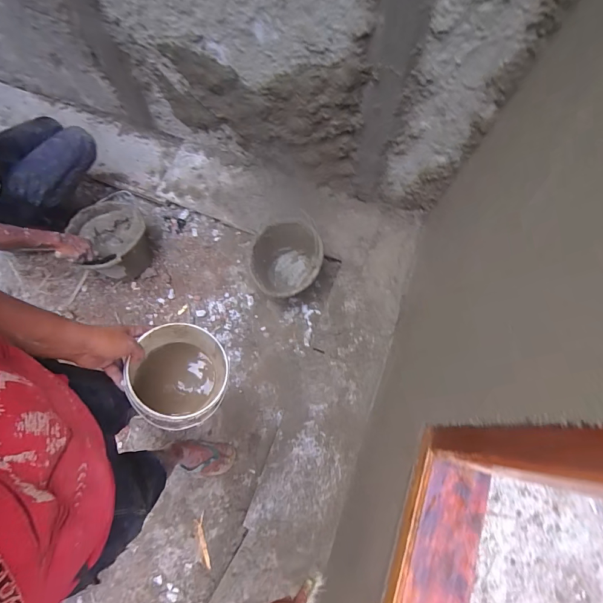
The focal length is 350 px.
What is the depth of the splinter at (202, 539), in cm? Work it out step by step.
Edges: (199, 517), (208, 571)
Real size ≈ 18.6 cm
Size in pixels = √((208 − 199)² + (571 − 517)²) = 55 px
Distance = focal length × real size ÷ size in pixels = 350 × 18.6 ÷ 55 = 118.4 cm
